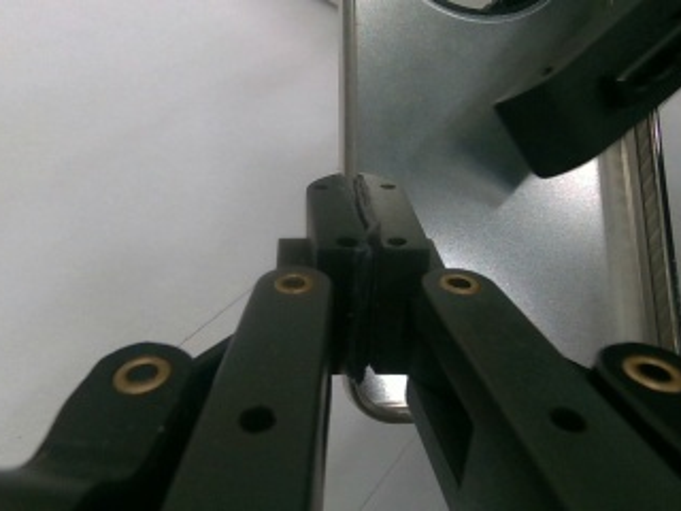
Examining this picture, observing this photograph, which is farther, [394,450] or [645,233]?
[394,450]

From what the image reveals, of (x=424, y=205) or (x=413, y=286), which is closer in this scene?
(x=413, y=286)

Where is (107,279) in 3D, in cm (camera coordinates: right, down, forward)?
(-10.2, 1.1, 19.6)

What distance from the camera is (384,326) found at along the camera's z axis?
8.6 centimetres

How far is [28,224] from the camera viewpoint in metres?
0.206

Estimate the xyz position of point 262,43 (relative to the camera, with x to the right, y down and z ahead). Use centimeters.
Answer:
(-5.6, -15.1, 32.5)

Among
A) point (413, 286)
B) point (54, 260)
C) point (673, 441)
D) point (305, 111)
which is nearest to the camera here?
point (673, 441)

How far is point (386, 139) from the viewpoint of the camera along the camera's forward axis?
0.128m

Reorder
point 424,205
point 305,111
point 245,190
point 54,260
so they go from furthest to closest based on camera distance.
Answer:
point 305,111 > point 245,190 > point 54,260 > point 424,205

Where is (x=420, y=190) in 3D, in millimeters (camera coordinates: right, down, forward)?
(22, -18, 127)

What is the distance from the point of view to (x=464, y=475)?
0.063 m

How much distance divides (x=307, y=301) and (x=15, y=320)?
16.5 cm

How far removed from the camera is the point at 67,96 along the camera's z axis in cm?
26.1

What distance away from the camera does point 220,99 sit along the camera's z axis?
0.281 m

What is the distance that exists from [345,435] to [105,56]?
0.906 feet

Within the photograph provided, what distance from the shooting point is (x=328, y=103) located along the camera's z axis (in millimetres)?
294

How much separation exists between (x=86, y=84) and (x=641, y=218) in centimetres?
29.2

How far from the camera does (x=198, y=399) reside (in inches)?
2.43

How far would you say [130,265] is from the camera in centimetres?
20.2

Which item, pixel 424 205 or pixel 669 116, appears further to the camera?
pixel 669 116

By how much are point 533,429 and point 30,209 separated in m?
0.236

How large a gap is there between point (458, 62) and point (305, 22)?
0.256 m

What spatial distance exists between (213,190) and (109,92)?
4.08 inches
